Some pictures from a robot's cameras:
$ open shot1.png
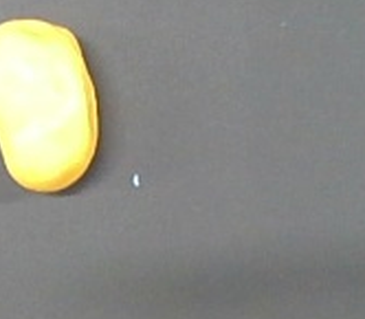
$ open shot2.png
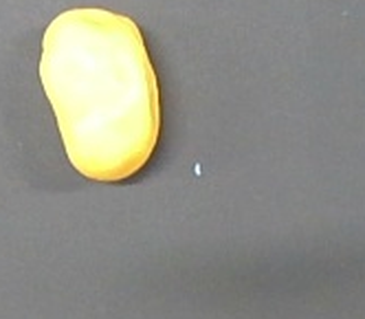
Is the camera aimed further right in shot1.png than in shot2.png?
Yes

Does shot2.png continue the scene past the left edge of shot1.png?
Yes

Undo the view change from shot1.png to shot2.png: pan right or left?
Right

